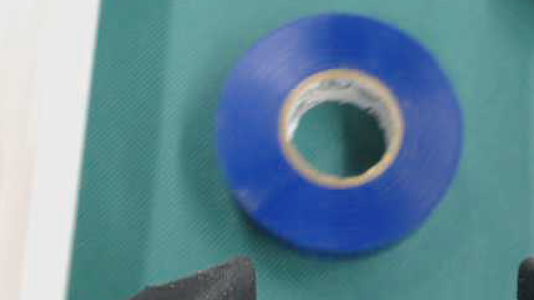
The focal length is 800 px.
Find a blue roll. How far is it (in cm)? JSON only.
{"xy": [357, 60], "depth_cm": 24.4}
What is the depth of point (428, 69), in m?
0.245
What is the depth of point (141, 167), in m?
0.246
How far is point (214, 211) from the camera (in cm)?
24.6
